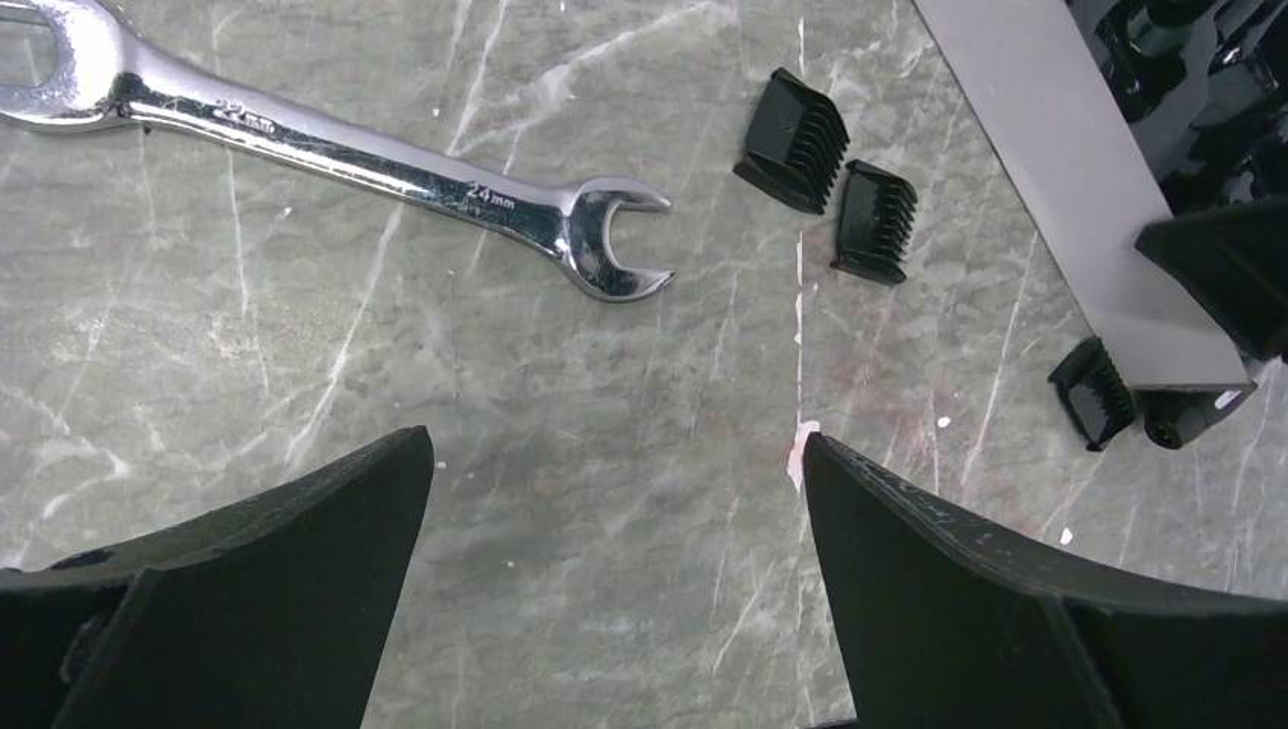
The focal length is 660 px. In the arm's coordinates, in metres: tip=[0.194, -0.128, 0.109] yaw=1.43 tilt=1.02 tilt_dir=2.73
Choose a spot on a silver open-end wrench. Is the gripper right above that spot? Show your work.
Silver open-end wrench: pixel (119, 84)
Going straight down, the gripper lands at: (516, 433)
Error right in the picture ≈ -0.125 m
Error up in the picture ≈ 0.104 m
Picture right, in the arm's axes = (cos(yaw), sin(yaw)) = (cos(1.43), sin(1.43)) = (0.140, 0.990)
Picture up, in the arm's axes = (-sin(yaw), cos(yaw)) = (-0.990, 0.140)
Move = error right × picture right + error up × picture up = -0.125 × (0.140, 0.990) + 0.104 × (-0.990, 0.140) = (-0.120, -0.109) m
New position = tip + move = (0.194, -0.128) + (-0.120, -0.109) = (0.074, -0.237) m
Length of the move = √((-0.120)² + (-0.109)²) = 0.162 m
Lined up (within 0.02 m)? 0.162 ≥ 0.02, so no
